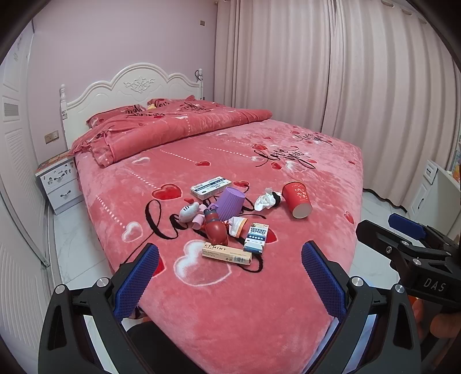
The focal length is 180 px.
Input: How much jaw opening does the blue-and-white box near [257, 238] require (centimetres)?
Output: 3.7 cm.
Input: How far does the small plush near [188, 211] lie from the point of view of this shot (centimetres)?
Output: 37.3 cm.
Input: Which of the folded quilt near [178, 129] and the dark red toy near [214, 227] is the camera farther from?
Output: The folded quilt.
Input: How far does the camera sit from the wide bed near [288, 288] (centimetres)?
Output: 26.2 cm.
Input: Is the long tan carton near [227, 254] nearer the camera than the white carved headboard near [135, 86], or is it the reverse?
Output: The long tan carton.
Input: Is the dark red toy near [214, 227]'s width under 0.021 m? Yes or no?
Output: No.
